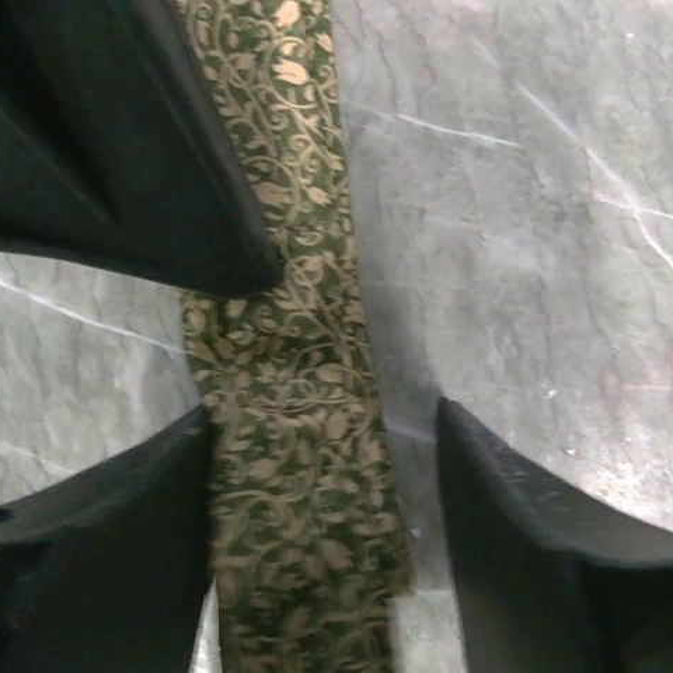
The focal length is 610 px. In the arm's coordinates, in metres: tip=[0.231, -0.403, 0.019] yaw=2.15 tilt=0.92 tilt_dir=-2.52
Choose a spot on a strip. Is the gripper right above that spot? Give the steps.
Strip: pixel (289, 407)
Going straight down, the gripper lands at: (335, 411)
Offset right in the image ≈ -0.010 m
Offset up in the image ≈ 0.002 m
Image right, in the arm's axes = (cos(yaw), sin(yaw)) = (cos(2.15), sin(2.15)) = (-0.547, 0.837)
Image up, in the arm's axes = (-sin(yaw), cos(yaw)) = (-0.837, -0.547)
Move = offset right * image right + offset up * image up = -0.010 * (-0.547, 0.837) + 0.002 * (-0.837, -0.547) = (0.004, -0.009) m
New position = tip + move = (0.231, -0.403) + (0.004, -0.009) = (0.235, -0.412) m
Distance to move = sqrt(0.004^2 + (-0.009)^2) = 0.010 m
Lined up (within 0.02 m)? 0.010 < 0.02, so yes
